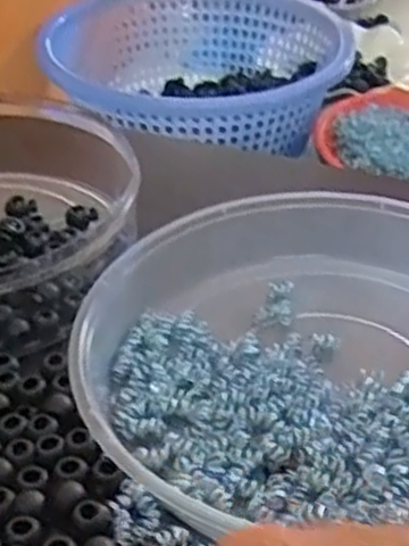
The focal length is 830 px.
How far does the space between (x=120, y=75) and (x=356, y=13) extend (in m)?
0.325

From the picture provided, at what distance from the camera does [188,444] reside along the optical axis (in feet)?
1.200

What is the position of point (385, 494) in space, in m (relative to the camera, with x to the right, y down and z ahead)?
(0.075, 0.091, 0.340)

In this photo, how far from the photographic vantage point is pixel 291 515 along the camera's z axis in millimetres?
334

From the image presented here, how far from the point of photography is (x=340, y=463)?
0.355 m

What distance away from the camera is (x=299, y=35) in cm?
85.3

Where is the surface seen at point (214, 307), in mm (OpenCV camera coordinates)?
(5, 20, 466)

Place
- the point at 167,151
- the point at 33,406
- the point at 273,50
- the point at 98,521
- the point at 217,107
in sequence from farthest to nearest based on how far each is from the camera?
the point at 273,50 > the point at 217,107 > the point at 167,151 > the point at 33,406 > the point at 98,521

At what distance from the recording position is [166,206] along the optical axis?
60.6 cm

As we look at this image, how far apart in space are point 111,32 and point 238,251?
0.492 m

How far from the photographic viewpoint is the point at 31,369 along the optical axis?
0.409 meters

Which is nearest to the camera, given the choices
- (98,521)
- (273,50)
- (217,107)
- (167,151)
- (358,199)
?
(98,521)

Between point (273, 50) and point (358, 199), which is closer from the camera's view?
point (358, 199)

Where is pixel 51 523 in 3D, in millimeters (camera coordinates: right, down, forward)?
(-61, 101, 330)

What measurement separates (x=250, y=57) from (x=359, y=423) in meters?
0.605

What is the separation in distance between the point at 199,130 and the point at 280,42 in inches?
9.63

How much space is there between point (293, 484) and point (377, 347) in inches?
4.15

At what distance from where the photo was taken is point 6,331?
0.419m

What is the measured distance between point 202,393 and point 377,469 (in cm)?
8.9

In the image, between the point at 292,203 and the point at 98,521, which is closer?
the point at 98,521

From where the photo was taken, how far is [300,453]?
1.181 ft

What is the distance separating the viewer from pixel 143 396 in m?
0.389

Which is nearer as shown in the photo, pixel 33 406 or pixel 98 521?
pixel 98 521
